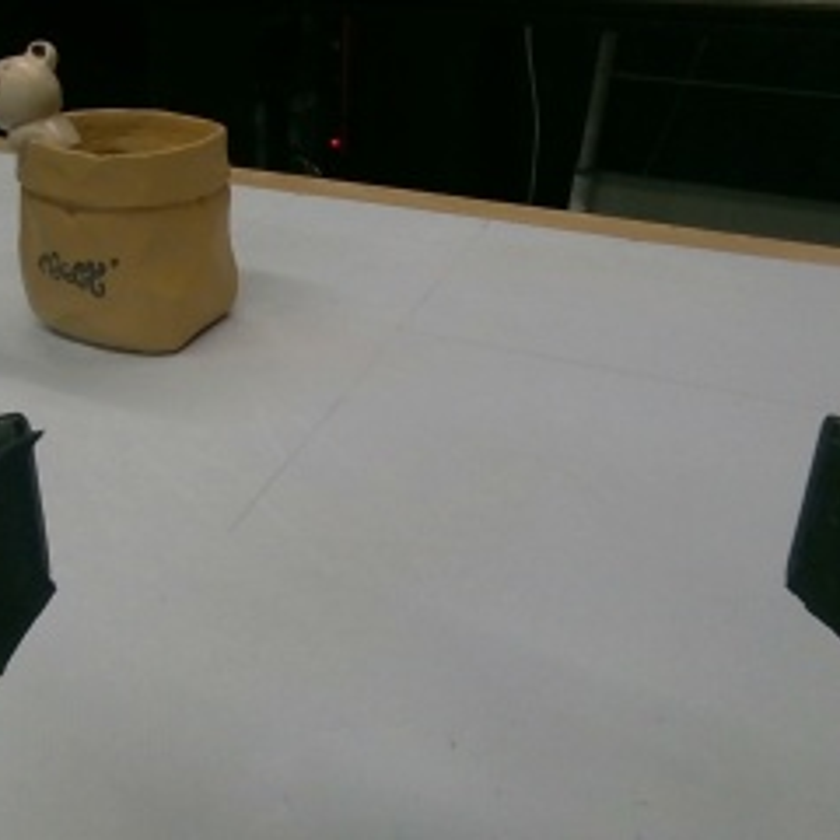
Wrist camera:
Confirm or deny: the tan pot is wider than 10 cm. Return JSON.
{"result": false}
